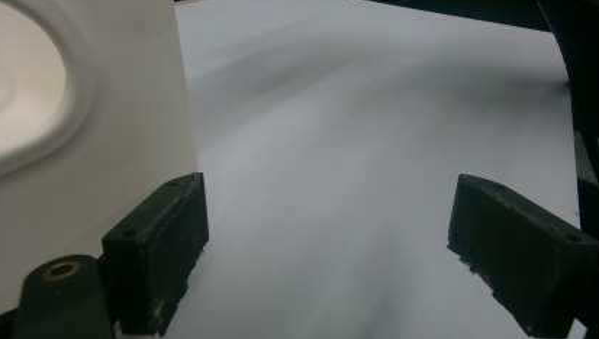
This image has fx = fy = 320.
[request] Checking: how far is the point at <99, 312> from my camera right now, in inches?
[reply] 1.8 in
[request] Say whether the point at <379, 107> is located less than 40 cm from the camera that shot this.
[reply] yes
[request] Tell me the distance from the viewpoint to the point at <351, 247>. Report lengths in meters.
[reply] 0.156 m
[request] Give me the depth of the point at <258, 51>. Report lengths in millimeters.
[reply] 345 mm
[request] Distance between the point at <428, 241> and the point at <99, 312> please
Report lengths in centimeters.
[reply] 15.1 cm
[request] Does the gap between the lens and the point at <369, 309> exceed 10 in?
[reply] no
